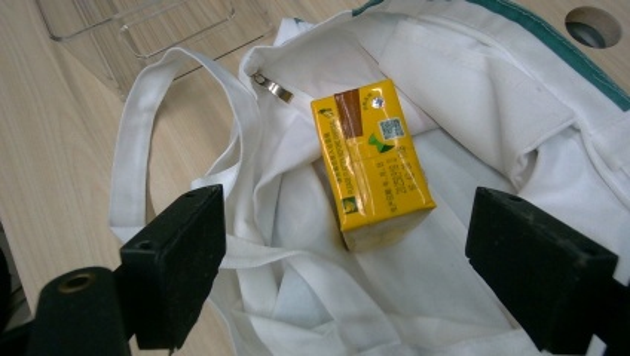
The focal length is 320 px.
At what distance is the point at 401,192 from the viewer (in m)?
0.134

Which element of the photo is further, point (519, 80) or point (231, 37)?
point (231, 37)

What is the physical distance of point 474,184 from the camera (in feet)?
0.804

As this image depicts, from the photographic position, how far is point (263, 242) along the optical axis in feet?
0.716

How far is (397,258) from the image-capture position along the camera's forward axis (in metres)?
0.230

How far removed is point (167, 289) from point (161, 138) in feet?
0.760

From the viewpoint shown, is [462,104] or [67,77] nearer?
[462,104]

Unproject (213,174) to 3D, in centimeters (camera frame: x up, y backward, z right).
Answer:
(0.2, -20.8, -6.5)

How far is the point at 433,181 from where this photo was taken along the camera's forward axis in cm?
24.8

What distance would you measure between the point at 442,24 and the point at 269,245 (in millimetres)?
206

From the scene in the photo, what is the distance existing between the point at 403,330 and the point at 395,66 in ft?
0.614

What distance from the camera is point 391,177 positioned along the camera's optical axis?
0.446ft

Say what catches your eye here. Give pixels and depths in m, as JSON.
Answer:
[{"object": "small yellow juice carton", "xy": [372, 162], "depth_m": 0.139}]

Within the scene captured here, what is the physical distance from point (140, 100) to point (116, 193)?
0.078 meters

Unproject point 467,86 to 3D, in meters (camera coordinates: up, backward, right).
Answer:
(0.066, -0.234, 0.111)

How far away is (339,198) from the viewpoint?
0.137m

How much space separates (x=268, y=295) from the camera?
8.15 inches

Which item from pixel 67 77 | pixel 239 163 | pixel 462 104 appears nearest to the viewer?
pixel 239 163
